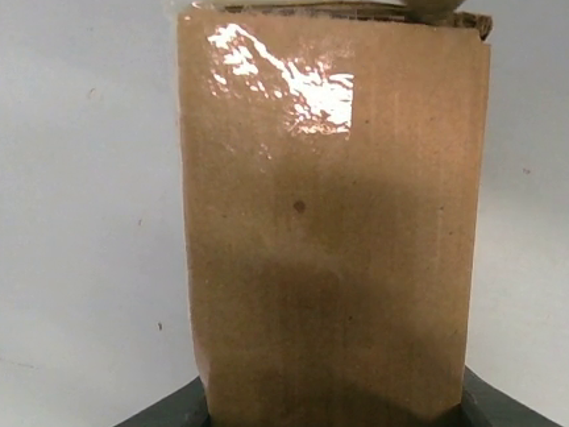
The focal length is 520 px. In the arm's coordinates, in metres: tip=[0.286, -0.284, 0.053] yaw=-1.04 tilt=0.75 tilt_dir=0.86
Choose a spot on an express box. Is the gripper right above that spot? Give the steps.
Express box: pixel (335, 253)
Where the gripper would land: (339, 343)
Gap right in the picture ≈ 0.014 m
Gap up in the picture ≈ 0.032 m
Picture right, in the arm's axes = (cos(yaw), sin(yaw)) = (cos(-1.04), sin(-1.04)) = (0.506, -0.862)
Picture up, in the arm's axes = (-sin(yaw), cos(yaw)) = (0.862, 0.506)
Move = gap right · picture right + gap up · picture up = 0.014 · (0.506, -0.862) + 0.032 · (0.862, 0.506) = (0.035, 0.004) m
New position = tip + move = (0.286, -0.284) + (0.035, 0.004) = (0.321, -0.280) m
Length of the move = √(0.035² + 0.004²) = 0.035 m
Lined up (within 0.02 m)? 0.035 ≥ 0.02, so no
